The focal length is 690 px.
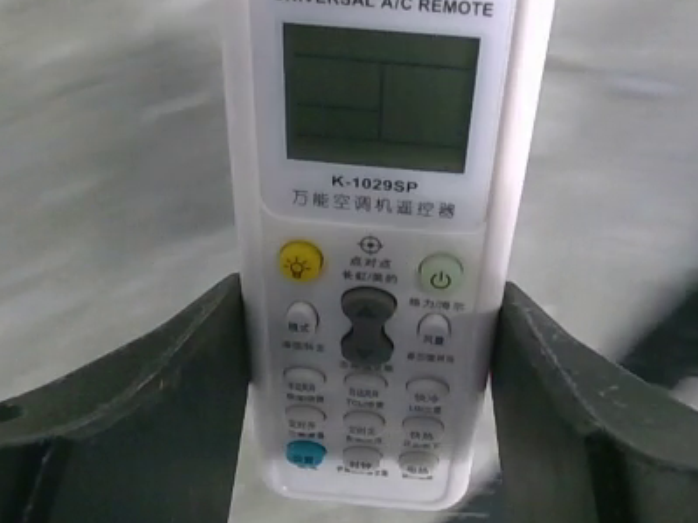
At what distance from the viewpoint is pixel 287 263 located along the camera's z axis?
4.90 inches

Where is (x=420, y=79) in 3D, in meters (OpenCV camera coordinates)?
(0.011, -0.028, 0.104)

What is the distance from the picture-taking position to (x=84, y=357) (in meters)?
0.26

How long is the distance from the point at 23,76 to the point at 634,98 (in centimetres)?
40.8

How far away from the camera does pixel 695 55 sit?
0.54 m

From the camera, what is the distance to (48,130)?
238 millimetres

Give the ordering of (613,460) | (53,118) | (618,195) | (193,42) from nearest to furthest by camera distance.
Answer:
(613,460) < (53,118) < (193,42) < (618,195)

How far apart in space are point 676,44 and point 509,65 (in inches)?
19.56

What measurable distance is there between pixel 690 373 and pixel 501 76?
49.6 cm

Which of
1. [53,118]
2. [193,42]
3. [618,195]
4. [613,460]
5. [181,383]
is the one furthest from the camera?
[618,195]

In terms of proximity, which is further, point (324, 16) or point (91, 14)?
point (91, 14)

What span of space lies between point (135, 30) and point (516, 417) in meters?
0.21

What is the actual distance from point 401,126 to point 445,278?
30mm

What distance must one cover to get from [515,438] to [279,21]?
7.8 centimetres

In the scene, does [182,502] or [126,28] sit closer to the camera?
[182,502]

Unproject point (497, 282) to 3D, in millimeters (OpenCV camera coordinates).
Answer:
(27, 4, 125)

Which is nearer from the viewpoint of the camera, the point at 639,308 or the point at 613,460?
the point at 613,460

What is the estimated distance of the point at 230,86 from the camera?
108 millimetres

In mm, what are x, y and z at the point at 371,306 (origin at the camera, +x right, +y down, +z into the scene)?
(4, 8, 127)

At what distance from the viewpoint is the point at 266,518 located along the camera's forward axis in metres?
0.31

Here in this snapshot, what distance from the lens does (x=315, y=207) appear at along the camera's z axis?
0.12 m

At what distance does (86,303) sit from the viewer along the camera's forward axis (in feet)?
0.83

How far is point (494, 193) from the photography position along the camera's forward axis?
0.11m
